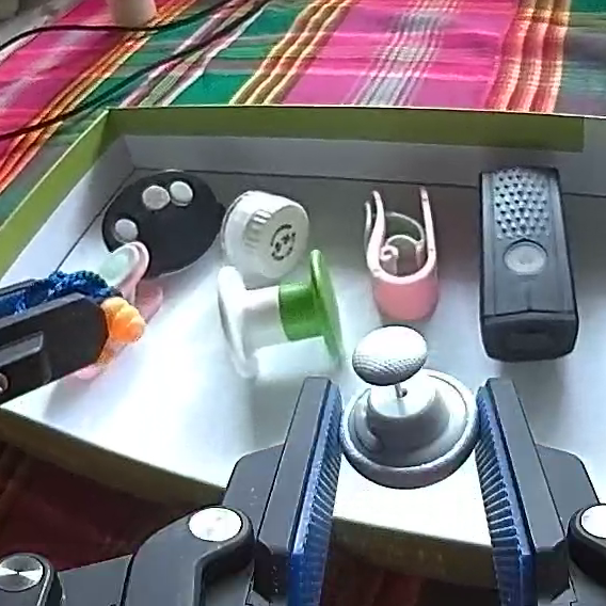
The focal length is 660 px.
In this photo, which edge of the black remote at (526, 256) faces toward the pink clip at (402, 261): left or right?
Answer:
left
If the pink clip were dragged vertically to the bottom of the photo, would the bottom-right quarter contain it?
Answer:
yes
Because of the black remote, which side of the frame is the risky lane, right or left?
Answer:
right
